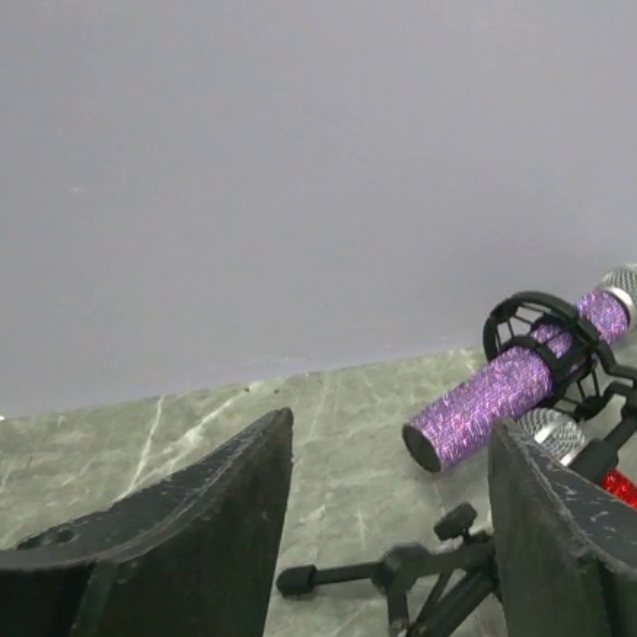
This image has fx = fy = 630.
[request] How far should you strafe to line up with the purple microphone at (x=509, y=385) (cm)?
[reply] right: 6.2
